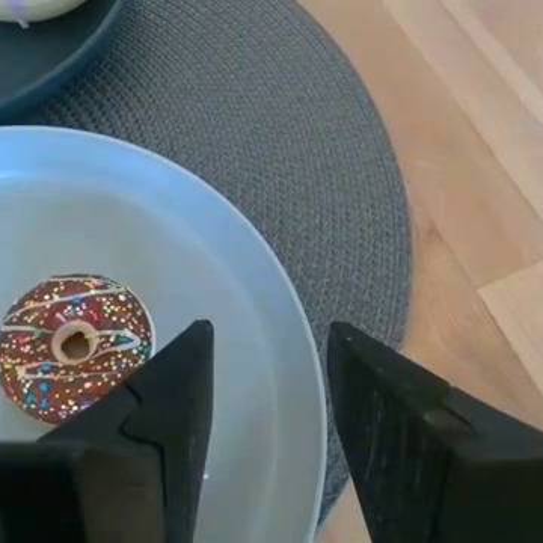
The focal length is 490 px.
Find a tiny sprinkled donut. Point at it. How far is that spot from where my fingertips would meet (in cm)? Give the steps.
Where the fingertips would meet: at (276, 355), depth ≈ 10.9 cm
Tiny sprinkled donut: at (76, 338), depth ≈ 15.0 cm
Forward = object depth - fingertip depth = 15.0 - 10.9 = 4.1 cm
Right of the fingertips ≈ -5.7 cm
Down from the fingertips ≈ 0.2 cm
Straight-line distance = √(forward² + right² + down²) = √(4.1² + (-5.7)² + 0.2²) = 7.0 cm
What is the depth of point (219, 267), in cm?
17.6
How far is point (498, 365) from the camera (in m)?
0.177
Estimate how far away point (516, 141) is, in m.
0.223
